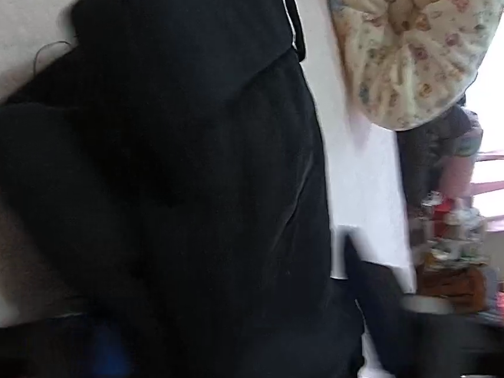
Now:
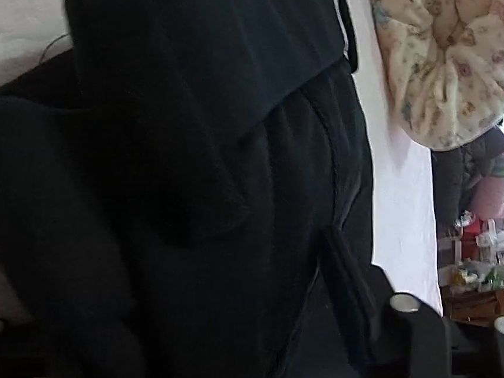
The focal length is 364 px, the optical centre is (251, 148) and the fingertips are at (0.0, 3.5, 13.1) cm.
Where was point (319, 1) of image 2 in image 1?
[267, 0]
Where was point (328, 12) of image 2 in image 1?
[276, 8]
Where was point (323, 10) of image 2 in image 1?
[271, 8]
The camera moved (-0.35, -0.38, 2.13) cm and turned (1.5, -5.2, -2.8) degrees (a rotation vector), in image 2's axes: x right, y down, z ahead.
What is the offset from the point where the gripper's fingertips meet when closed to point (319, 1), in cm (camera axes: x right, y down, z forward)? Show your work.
In image 1: (267, 0)
Lens distortion: too large to triangulate
Depth ~ 13.7 cm
Right of the camera ~ 2.7 cm
Down from the camera ~ -5.9 cm
Offset = (right, down, depth) - fingertips = (2.7, -5.9, 13.7) - (0.0, 3.5, 13.1) = (2.7, -9.4, 0.6) cm
Is that point where the fingertips would close? no
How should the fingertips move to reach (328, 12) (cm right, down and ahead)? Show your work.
In image 1: (276, 8)
Lens distortion: too large to triangulate
Depth ~ 14.2 cm
Right of the camera ~ 3.2 cm
Down from the camera ~ -5.7 cm
Offset = (right, down, depth) - fingertips = (3.2, -5.7, 14.2) - (0.0, 3.5, 13.1) = (3.2, -9.2, 1.1) cm
Is that point where the fingertips would close? no
